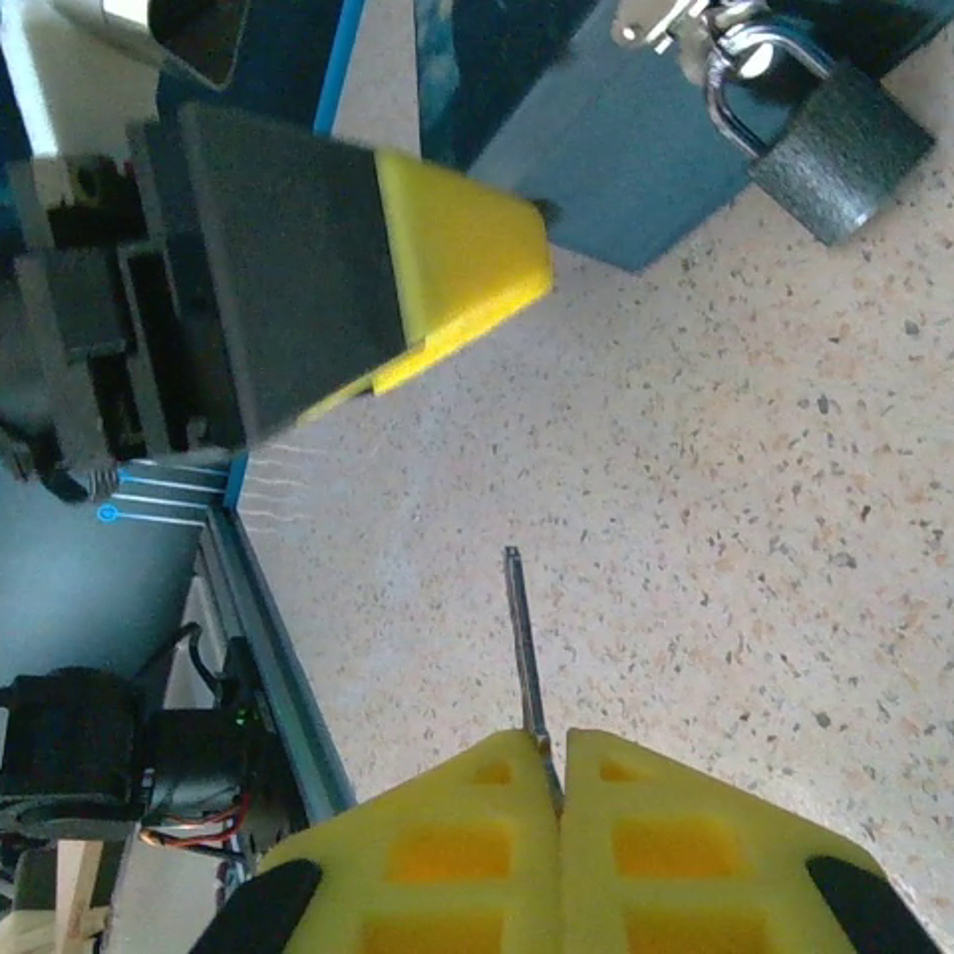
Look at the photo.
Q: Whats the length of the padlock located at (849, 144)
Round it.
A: around 5 centimetres
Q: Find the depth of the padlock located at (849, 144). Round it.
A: around 16 centimetres
